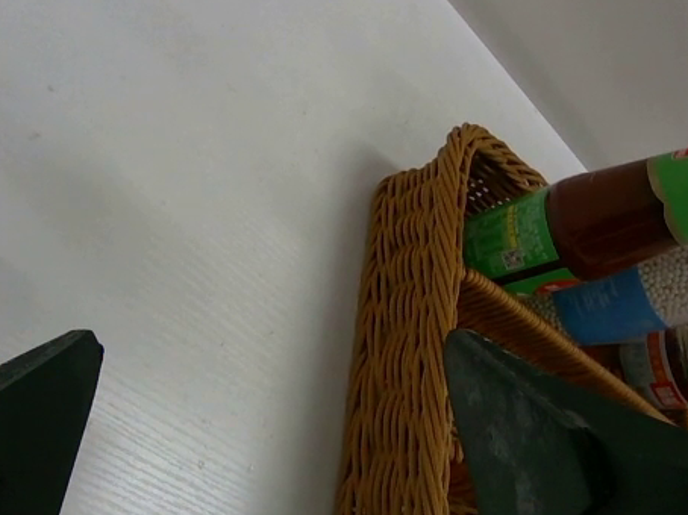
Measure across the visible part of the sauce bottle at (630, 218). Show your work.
Actual size ≈ 4.4 cm
Endpoints: (617, 168), (642, 261)
Size in the image = sqrt((642 - 617)^2 + (261 - 168)^2) = 96 px
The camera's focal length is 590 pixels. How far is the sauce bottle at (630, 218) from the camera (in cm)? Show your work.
Depth = focal length * actual size / size in the image = 590 * 4.4 / 96 = 27.0 cm
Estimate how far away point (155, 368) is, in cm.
23.3
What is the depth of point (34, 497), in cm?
11.5
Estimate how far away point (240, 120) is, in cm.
30.2
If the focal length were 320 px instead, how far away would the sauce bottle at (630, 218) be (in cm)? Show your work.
Depth = focal length * actual size / size in the image = 320 * 4.4 / 96 = 14.7 cm
